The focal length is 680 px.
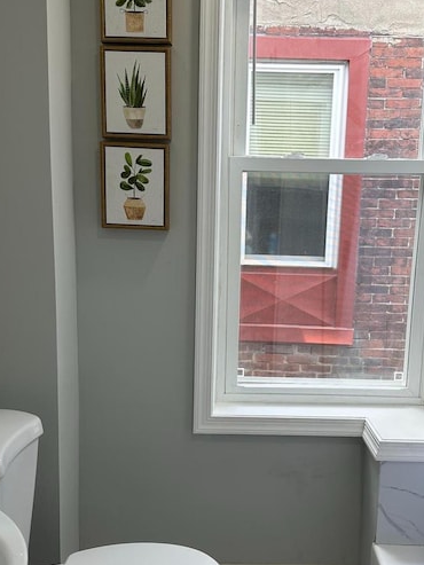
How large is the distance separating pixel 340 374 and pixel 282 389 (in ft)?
0.66

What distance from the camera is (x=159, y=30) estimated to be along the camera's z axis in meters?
1.91

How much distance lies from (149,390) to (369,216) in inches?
34.3

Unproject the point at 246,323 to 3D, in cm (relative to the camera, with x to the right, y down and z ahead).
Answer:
(11, 13, 219)

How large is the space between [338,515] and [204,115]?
50.9 inches

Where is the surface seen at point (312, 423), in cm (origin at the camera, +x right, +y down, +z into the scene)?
(31, 43, 207)

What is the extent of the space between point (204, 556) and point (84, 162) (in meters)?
1.13

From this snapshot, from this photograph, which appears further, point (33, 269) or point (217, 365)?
point (217, 365)

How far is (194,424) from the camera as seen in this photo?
2.07 metres

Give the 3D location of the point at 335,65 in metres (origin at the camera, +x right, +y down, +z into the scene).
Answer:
(0.37, -0.64, 2.07)

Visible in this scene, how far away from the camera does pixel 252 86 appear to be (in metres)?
2.08

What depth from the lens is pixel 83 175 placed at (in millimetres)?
1999

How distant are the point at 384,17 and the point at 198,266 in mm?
916

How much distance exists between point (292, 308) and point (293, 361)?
0.58 feet

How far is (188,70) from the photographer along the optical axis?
1952 mm

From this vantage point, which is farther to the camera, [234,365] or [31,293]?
[234,365]

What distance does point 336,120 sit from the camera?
6.86 feet

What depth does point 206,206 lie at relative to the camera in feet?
6.52

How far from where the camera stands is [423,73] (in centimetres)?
208

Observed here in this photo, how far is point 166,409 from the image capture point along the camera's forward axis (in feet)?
6.84
